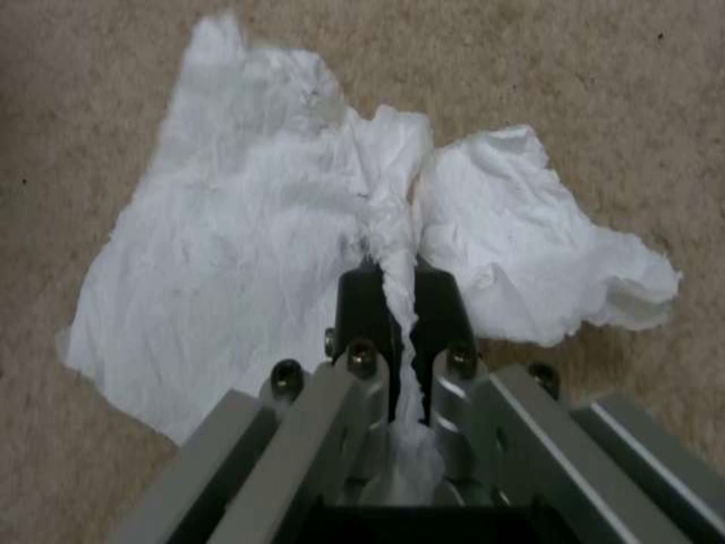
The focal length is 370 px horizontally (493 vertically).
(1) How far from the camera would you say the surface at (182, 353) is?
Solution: Somewhere near 13.6 cm.
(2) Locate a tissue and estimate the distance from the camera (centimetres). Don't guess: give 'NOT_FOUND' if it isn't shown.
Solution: (400, 302), 11.3 cm
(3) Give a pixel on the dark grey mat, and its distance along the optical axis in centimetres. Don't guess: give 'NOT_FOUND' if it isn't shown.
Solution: NOT_FOUND
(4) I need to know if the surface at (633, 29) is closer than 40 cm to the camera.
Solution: Yes.
